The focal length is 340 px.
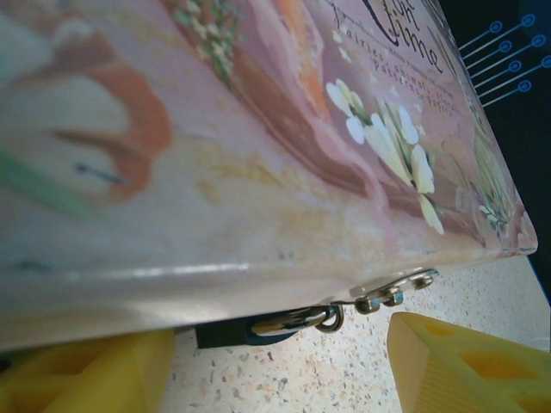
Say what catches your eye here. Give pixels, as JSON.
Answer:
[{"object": "pink tin", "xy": [259, 155]}, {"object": "teal padlock", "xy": [225, 332]}]

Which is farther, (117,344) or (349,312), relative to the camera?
(349,312)

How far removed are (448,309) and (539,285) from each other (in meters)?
0.392

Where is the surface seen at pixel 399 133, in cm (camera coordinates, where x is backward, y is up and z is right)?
(-7.5, 1.6, 2.8)

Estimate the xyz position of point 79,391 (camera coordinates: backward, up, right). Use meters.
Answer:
(-0.055, -0.031, -0.033)

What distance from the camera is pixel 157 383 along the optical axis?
83 mm

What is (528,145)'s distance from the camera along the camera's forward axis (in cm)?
56.0

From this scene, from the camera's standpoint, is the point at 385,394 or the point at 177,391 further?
the point at 385,394

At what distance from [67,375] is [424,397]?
7.3cm

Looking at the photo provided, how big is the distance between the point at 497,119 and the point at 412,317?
2.081 ft

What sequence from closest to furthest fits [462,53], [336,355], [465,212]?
[465,212] < [336,355] < [462,53]

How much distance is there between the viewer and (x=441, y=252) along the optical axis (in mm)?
69

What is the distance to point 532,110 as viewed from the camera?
0.547 meters

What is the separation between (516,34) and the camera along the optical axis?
0.541 meters

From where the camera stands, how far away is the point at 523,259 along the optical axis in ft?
1.665

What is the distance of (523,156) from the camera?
568 mm

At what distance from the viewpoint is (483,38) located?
56.9 cm
